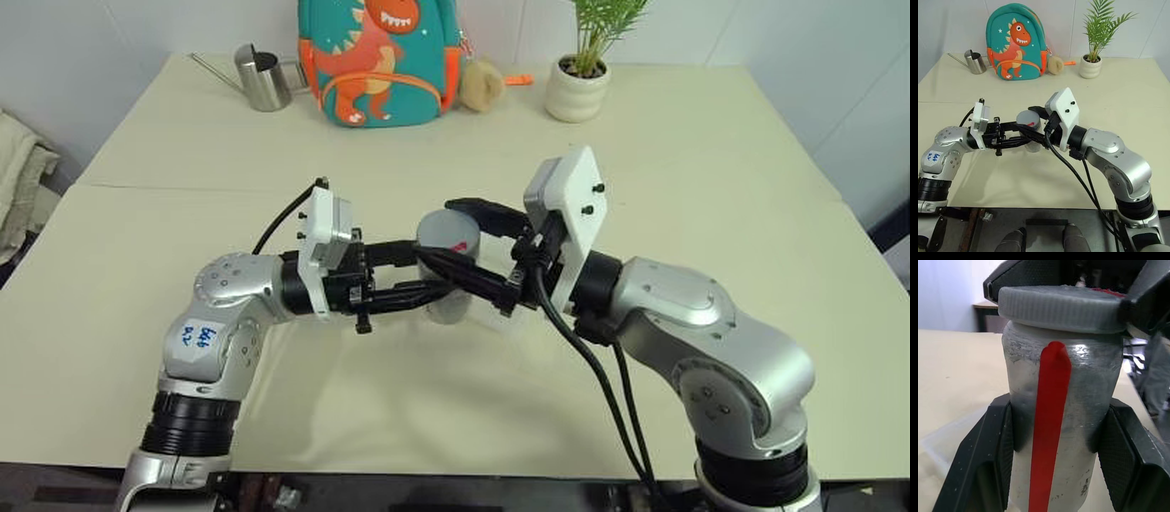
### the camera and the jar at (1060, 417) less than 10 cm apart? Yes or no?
yes

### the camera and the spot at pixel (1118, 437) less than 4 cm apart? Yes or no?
no

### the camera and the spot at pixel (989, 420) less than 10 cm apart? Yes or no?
yes

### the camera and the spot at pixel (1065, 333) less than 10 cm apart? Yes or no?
yes

